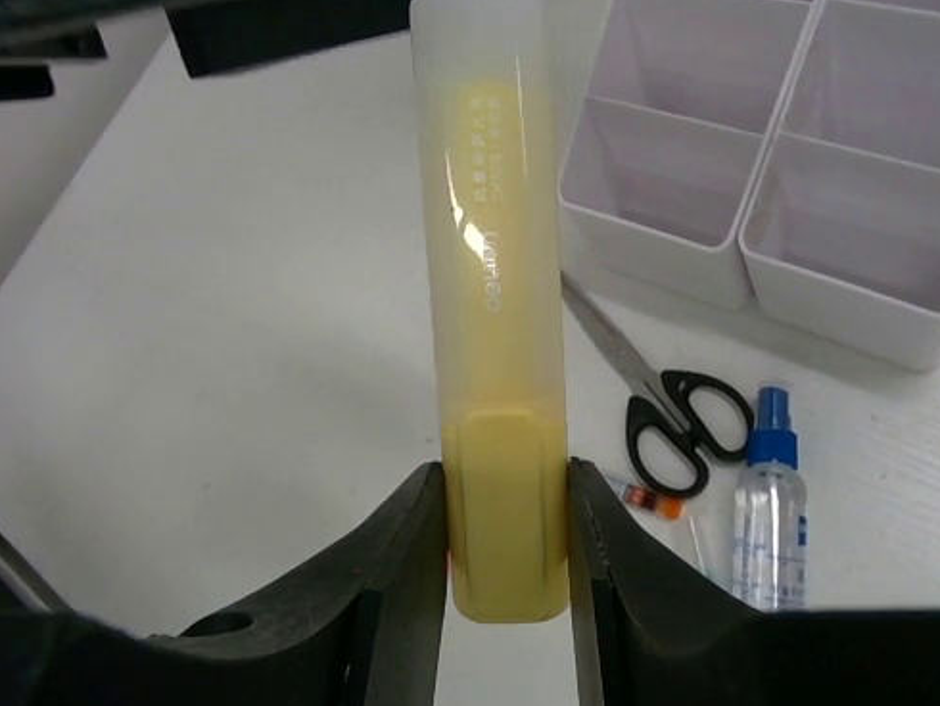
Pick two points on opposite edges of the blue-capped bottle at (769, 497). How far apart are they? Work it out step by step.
Real span ~ 3.1 cm
Edges: (735, 497), (806, 499)
Span in the image = sqrt((806 - 735)**2 + (499 - 497)**2) = 71 px
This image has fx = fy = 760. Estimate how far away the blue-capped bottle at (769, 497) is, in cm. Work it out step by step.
Distance from the camera = focal length * real span / span in the image = 760 * 3.1 / 71 = 33.2 cm
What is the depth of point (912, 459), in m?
0.34
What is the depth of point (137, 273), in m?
0.59
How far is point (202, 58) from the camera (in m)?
0.18
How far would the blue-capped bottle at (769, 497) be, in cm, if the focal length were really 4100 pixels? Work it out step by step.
Distance from the camera = focal length * real span / span in the image = 4100 * 3.1 / 71 = 179.0 cm
